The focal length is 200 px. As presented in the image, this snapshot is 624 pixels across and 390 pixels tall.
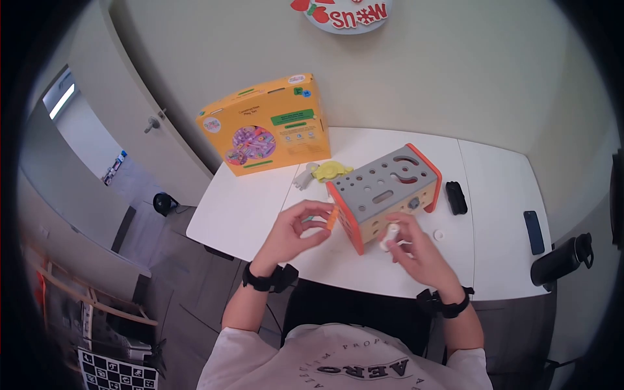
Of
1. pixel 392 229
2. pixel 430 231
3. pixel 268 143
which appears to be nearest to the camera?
pixel 392 229

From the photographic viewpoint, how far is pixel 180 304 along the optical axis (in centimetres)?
116.8

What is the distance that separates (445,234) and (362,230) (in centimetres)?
25.7

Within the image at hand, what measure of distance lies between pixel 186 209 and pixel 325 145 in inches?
75.06

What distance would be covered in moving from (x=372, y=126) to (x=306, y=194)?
0.371 m

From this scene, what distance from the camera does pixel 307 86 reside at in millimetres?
471

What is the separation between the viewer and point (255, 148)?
0.658m

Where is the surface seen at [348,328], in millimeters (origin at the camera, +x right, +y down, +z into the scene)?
(73, 355, 461)

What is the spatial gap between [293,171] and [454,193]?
55.9cm

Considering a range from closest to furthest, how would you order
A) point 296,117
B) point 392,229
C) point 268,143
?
point 392,229
point 296,117
point 268,143

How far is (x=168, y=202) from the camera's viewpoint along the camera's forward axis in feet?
5.658

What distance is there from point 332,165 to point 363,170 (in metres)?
0.198

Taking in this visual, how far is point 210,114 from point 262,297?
0.541 meters

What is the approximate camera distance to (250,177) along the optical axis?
2.444ft

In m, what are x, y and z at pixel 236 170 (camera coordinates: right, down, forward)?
(-0.334, -0.112, 0.735)

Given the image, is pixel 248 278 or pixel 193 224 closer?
pixel 248 278

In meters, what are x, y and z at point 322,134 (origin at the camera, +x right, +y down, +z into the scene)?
(0.002, -0.205, 0.610)

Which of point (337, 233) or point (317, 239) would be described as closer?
point (317, 239)

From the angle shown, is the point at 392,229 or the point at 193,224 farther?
the point at 193,224

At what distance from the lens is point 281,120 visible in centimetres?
56.2

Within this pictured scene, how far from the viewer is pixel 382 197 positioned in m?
0.406

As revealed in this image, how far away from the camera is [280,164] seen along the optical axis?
2.399 ft

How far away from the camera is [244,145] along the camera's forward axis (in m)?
0.642
